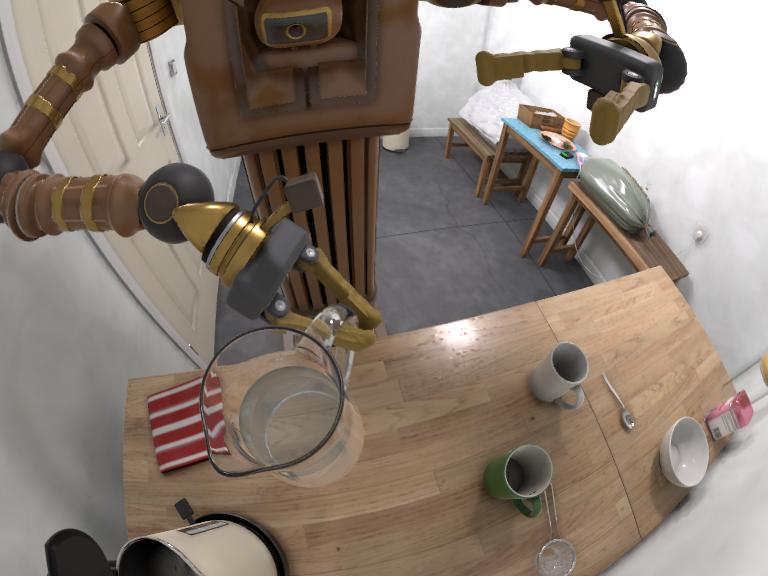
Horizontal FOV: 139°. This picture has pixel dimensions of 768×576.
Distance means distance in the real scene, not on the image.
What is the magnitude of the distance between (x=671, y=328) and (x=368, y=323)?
0.868 m

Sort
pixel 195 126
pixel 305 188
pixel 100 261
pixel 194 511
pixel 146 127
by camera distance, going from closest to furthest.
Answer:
pixel 305 188, pixel 194 511, pixel 100 261, pixel 146 127, pixel 195 126

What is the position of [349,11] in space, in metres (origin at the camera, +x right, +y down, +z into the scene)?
(-0.046, -0.369, 0.306)

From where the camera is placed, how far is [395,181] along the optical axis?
2.436m

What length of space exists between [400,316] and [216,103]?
4.618 feet

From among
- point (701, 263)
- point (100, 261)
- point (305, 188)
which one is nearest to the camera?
point (305, 188)

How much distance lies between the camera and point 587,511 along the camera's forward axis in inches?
14.61

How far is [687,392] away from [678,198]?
4.015ft

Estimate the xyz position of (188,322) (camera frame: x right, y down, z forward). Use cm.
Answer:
(-88.0, 15.5, 123.1)

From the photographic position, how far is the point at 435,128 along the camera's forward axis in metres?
2.967

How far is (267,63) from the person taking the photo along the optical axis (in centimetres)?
32.0

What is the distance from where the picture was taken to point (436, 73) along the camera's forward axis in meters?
2.484

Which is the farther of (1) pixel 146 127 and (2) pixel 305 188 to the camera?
(1) pixel 146 127

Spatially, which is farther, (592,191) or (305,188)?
(592,191)

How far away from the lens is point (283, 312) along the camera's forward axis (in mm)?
244

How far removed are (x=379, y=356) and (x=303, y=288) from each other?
0.278 m

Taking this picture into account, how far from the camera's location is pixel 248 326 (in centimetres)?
156.7

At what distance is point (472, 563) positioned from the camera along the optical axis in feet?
1.107

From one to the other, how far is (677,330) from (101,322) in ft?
5.171

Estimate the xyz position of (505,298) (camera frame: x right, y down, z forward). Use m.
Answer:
(0.709, 0.061, 1.751)

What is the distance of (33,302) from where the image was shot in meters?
0.358

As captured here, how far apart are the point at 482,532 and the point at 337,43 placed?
28.90 inches

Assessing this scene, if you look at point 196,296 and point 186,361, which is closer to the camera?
point 186,361
